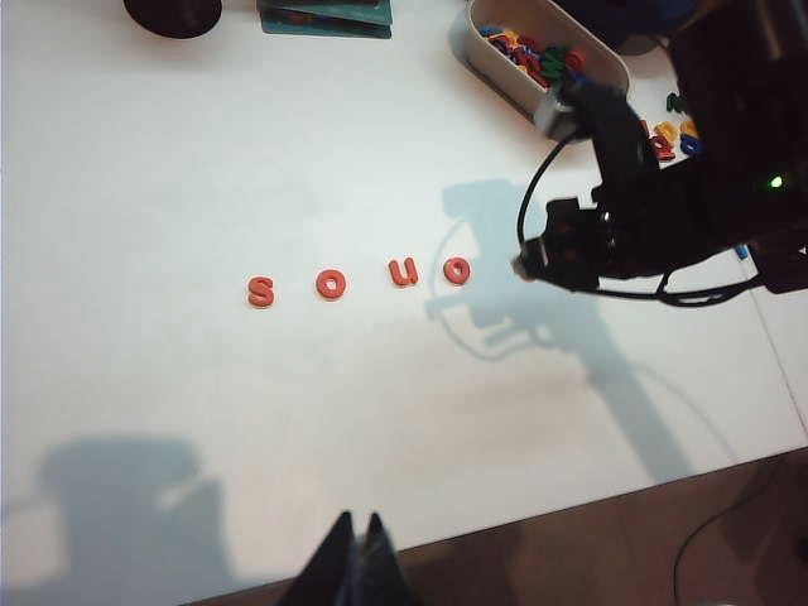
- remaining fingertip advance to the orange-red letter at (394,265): 391 mm
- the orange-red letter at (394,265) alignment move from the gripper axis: 12 mm to the left, then 134 mm down
